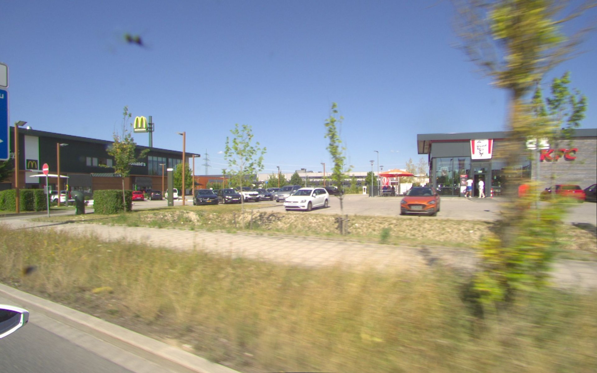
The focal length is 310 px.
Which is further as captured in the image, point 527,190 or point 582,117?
point 582,117

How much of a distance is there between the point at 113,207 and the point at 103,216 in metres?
2.09

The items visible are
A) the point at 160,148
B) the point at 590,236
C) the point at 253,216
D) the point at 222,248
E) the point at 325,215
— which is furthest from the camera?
the point at 160,148

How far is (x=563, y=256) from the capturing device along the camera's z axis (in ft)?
18.8

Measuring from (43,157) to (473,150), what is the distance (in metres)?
55.7

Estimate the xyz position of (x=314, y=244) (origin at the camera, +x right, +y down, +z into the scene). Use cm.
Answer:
(39, 129, 783)

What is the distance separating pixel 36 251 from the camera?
6157mm

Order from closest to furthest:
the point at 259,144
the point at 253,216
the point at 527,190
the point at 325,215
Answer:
the point at 527,190, the point at 259,144, the point at 325,215, the point at 253,216

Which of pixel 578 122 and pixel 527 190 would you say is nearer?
pixel 527 190

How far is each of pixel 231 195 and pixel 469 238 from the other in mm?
21186

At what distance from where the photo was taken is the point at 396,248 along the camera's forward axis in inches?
281

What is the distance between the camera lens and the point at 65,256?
6.68m

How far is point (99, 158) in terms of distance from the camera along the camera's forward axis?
169 ft

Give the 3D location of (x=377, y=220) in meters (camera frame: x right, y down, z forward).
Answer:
(3.99, 1.39, 15.46)

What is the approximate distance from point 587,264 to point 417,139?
2919 centimetres

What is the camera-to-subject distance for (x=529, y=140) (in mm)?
2586

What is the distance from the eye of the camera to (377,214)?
56.3 ft

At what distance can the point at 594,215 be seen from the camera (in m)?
15.5

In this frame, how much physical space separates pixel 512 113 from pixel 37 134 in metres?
54.5

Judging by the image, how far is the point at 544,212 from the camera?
2.51 m

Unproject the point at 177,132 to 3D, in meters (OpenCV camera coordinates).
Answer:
(-10.37, -4.86, 26.02)

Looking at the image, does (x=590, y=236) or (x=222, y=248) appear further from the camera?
(x=590, y=236)

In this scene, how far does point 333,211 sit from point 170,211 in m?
10.3
